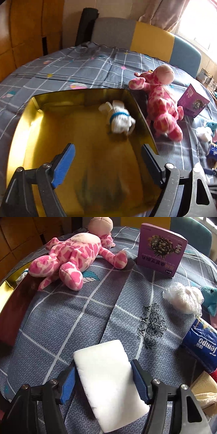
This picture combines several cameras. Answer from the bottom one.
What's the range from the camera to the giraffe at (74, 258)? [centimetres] 15 centimetres
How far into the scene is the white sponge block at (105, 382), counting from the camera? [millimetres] 89 millimetres
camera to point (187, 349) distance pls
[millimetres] 117 millimetres
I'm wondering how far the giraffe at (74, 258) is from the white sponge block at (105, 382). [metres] 0.20 metres
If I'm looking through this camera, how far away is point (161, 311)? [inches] 6 inches
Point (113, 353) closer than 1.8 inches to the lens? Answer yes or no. No
